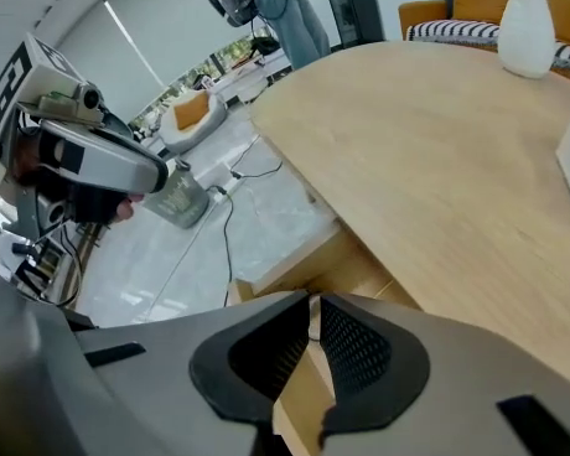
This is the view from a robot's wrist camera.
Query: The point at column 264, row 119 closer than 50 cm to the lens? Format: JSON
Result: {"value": true}
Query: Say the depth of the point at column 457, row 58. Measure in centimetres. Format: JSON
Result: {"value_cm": 17.1}
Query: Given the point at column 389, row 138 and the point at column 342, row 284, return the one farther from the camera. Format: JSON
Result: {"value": "point at column 342, row 284"}
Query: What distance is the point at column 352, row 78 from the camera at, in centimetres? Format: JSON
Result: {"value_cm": 27.2}
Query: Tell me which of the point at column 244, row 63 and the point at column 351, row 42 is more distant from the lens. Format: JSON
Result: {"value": "point at column 244, row 63"}
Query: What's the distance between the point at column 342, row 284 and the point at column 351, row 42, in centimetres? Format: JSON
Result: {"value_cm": 266.9}
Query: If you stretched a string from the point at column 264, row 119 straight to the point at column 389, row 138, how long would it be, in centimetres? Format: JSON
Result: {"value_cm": 25.5}
